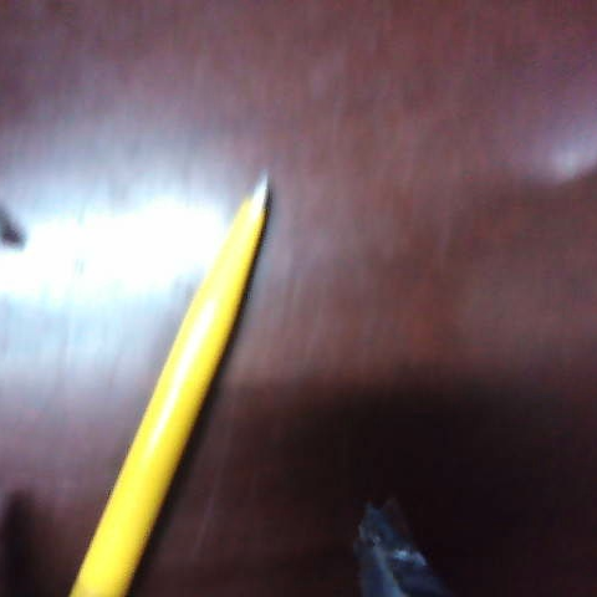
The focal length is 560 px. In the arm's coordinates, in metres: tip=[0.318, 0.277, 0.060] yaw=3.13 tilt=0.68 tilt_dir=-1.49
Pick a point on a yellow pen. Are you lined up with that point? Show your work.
Yellow pen: pixel (177, 398)
Spot straight below the gripper: (180, 499)
Error right in the picture ~ 0.001 m
Error up in the picture ~ 0.019 m
Picture right, in the arm's axes = (cos(yaw), sin(yaw)) = (cos(3.13), sin(3.13)) = (-1.000, 0.012)
Picture up, in the arm's axes = (-sin(yaw), cos(yaw)) = (-0.012, -1.000)
Move = error right * picture right + error up * picture up = 0.001 * (-1.000, 0.012) + 0.019 * (-0.012, -1.000) = (-0.001, -0.019) m
Goal = tip + move = (0.318, 0.277) + (-0.001, -0.019) = (0.317, 0.258) m
Distance to move = sqrt((-0.001)**2 + (-0.019)**2) = 0.019 m
Lined up (within 0.02 m)? 0.019 < 0.02, so yes
